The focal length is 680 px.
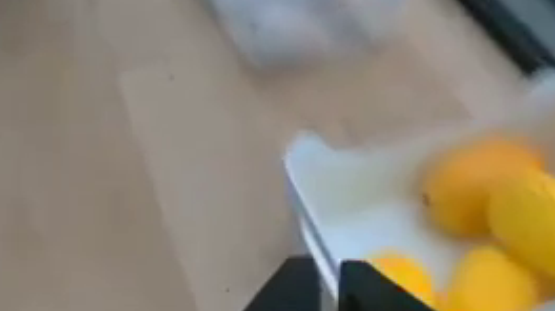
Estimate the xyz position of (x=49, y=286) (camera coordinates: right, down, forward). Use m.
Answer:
(-0.131, 0.075, 0.386)

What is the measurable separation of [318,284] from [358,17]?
1.464ft

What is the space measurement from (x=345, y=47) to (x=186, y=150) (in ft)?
0.527

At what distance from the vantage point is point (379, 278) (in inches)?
3.79

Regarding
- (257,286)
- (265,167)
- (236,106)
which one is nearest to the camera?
(257,286)

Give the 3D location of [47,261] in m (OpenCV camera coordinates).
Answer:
(-0.136, 0.063, 0.398)

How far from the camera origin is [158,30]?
0.556 meters

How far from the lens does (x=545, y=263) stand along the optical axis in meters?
0.339

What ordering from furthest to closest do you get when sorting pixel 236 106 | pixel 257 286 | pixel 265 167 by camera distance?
pixel 236 106, pixel 265 167, pixel 257 286

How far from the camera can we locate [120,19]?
1.855 feet

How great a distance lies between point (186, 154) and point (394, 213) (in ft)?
0.474

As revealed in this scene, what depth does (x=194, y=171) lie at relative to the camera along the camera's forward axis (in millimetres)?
452

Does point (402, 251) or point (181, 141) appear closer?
point (402, 251)

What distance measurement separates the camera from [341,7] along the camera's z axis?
505 millimetres

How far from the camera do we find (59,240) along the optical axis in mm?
408

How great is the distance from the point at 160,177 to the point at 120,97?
0.085 meters

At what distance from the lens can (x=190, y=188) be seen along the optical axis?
44.2cm

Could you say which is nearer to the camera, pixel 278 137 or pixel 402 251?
pixel 402 251

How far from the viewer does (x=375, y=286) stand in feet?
0.308

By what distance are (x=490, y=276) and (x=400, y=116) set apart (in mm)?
179

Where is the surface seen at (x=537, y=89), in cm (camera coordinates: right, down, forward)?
(15.6, -4.0, 41.3)

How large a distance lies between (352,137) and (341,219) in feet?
0.261

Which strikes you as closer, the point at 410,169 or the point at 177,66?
the point at 410,169
